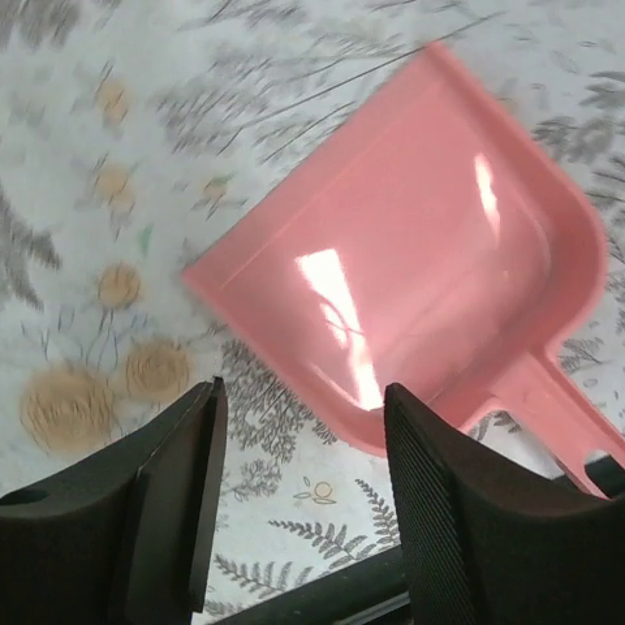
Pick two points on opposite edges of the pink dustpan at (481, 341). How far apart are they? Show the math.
Actual span ≈ 17.2 cm
Opposite edges: (310, 158), (588, 457)
Span in pixels = √((588 - 310)² + (457 - 158)²) = 408 px
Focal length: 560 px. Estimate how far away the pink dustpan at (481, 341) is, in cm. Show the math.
Depth = focal length · actual span / span in pixels = 560 · 17.2 / 408 = 23.6 cm
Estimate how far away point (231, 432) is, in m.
0.246
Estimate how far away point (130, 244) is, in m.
0.236
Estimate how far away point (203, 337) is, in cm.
24.1
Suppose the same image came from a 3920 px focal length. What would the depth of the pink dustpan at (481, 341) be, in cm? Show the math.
Depth = focal length · actual span / span in pixels = 3920 · 17.2 / 408 = 165.3 cm
